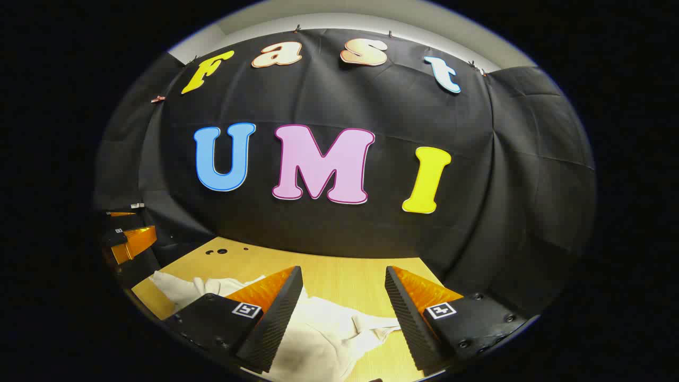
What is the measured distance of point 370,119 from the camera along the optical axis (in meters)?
0.572

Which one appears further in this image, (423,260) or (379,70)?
(423,260)

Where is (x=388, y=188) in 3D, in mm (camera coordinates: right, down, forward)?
(187, -31, 653)

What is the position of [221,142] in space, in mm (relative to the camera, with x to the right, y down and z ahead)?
(-494, -247, 544)

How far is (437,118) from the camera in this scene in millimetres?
567

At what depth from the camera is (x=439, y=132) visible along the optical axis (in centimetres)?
58.5

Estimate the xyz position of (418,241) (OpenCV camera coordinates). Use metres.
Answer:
(0.384, 0.258, 0.746)

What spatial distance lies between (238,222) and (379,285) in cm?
69.9

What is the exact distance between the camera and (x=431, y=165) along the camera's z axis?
0.622 metres

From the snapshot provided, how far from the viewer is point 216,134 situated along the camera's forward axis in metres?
0.513

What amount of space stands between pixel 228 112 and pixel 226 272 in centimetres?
75.9

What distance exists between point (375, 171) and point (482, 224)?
61.4 centimetres

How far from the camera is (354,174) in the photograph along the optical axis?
0.627 meters

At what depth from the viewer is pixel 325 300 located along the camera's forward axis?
46.4 cm

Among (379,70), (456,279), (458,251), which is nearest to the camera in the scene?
(379,70)

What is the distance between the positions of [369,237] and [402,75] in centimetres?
83.3

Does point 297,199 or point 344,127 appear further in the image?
point 297,199

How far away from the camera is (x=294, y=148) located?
0.590 m

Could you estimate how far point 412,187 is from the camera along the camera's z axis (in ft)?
2.143

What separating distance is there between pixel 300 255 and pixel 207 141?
738 mm

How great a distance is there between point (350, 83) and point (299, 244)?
32.43 inches

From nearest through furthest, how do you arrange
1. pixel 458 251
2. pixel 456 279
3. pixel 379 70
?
pixel 379 70 → pixel 456 279 → pixel 458 251

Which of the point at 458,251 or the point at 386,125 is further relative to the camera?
the point at 458,251
